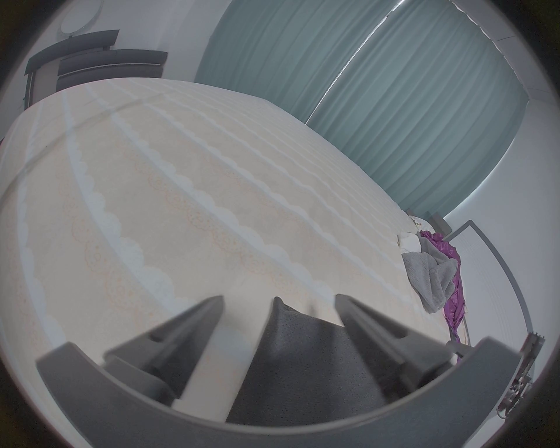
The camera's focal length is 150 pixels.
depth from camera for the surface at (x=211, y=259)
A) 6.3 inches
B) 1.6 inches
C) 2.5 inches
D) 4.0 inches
D
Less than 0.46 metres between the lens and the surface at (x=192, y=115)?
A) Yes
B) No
A
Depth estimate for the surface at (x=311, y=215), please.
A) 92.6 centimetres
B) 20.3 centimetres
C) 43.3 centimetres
B
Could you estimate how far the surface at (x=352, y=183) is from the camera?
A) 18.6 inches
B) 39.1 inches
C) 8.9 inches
A
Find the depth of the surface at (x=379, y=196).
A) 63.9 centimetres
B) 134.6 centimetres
A
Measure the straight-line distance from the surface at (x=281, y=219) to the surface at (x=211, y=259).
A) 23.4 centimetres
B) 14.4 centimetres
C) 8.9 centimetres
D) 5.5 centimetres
C
